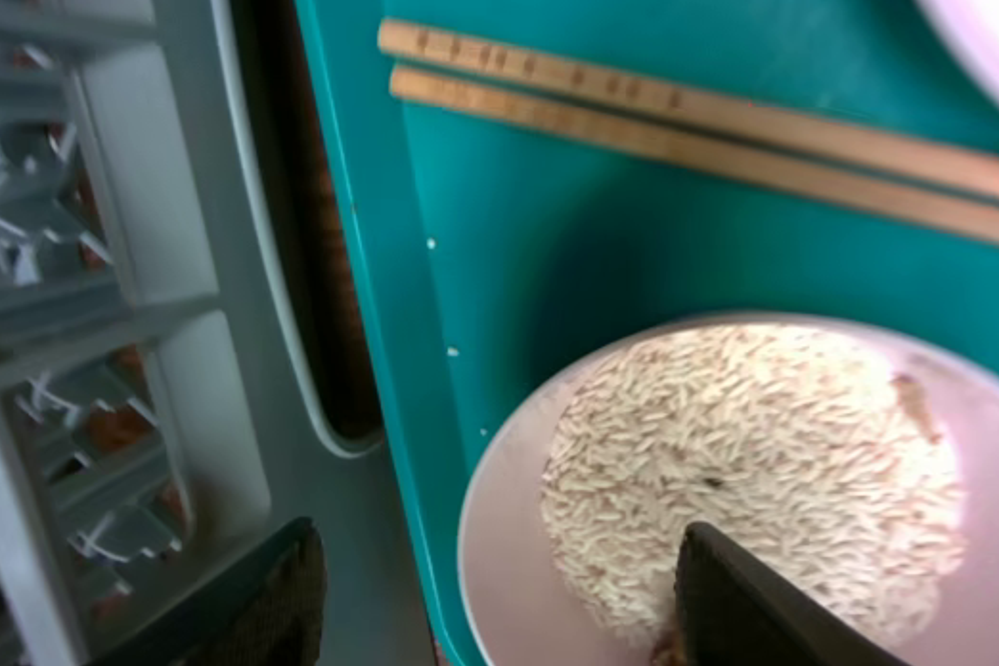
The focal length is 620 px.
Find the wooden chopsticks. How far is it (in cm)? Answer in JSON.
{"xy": [754, 127], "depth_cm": 13.2}
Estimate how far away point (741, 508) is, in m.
0.145
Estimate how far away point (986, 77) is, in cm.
10.4
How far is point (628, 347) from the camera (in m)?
0.143
